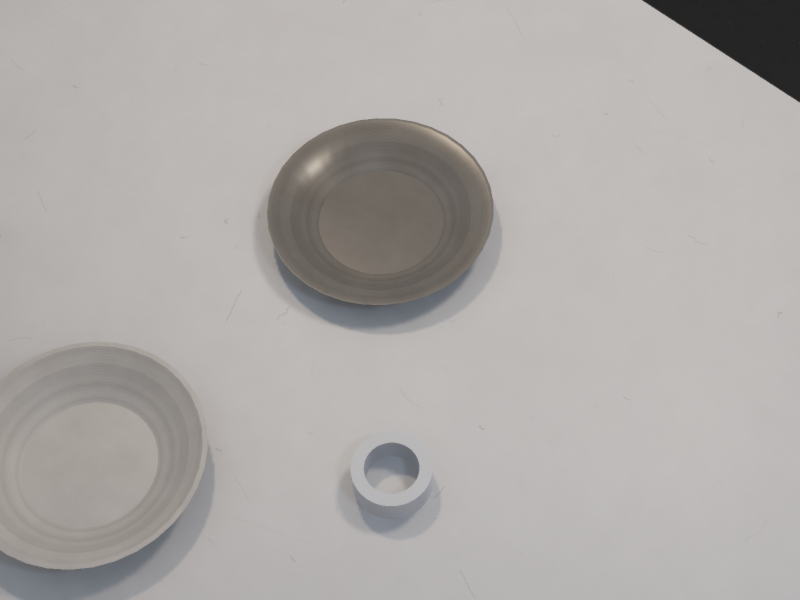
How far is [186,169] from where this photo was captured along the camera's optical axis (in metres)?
0.951

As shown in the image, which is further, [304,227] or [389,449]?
[304,227]

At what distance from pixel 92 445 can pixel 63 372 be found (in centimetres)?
4.9

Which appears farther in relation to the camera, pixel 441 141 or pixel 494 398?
pixel 441 141

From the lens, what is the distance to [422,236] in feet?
2.994

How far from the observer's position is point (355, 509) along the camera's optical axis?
82.1 cm

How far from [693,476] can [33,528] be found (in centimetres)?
38.1

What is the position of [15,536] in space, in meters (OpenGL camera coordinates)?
(-0.217, -0.133, -0.801)

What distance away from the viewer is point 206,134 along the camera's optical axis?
0.966 metres

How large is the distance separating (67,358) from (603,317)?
1.078 ft

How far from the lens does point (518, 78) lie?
3.224ft

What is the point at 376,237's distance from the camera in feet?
2.996

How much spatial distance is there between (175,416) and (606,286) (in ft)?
0.915

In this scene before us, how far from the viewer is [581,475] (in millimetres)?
828

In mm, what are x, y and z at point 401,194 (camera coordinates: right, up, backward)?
(1, 69, -930)

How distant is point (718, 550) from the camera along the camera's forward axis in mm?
802

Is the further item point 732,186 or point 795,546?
point 732,186

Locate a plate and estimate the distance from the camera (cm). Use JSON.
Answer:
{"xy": [95, 454], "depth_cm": 84.0}
